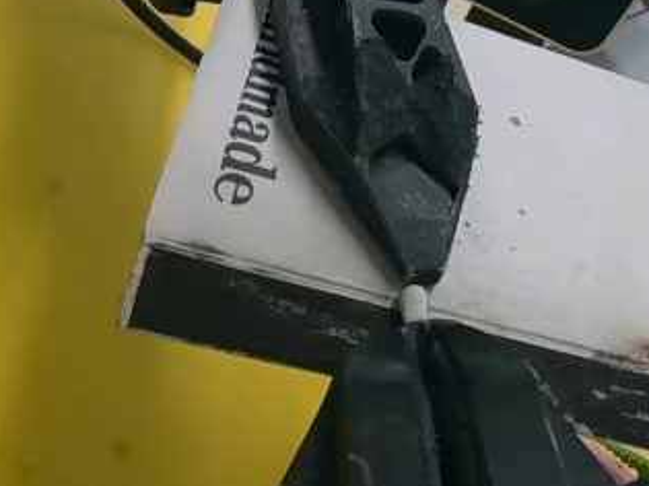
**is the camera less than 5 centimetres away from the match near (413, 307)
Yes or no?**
no

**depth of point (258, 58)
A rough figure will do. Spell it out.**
thirteen centimetres

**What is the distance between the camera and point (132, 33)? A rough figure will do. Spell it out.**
thirty centimetres

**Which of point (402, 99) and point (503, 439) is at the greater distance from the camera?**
point (402, 99)

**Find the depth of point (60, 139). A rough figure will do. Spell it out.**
twenty-four centimetres

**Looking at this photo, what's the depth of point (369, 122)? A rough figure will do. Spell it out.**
eleven centimetres

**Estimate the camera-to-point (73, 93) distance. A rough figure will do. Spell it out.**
twenty-six centimetres

